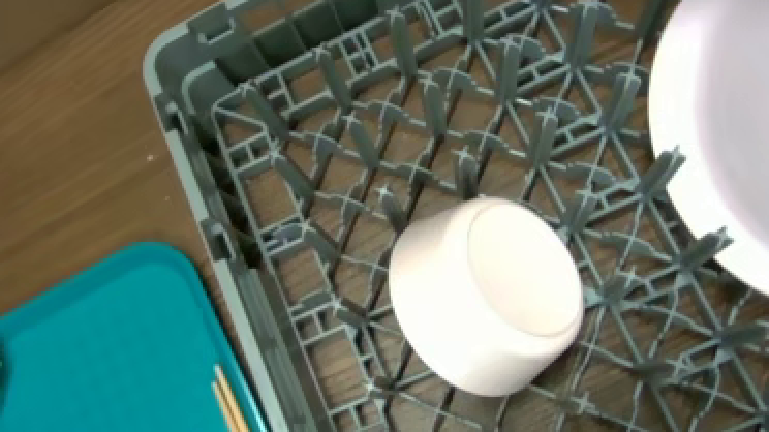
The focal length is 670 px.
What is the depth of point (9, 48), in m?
0.595
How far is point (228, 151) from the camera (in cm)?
52.1
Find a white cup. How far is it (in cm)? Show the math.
Pixel: (484, 271)
Opposite edges: (452, 207), (524, 386)
Span in the image = √((524 - 452)² + (386 - 207)²) = 193 px
Physical span ≈ 10.8 cm
Distance = focal length × physical span / span in the image = 670 × 10.8 / 193 = 37.5 cm
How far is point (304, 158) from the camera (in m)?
0.516
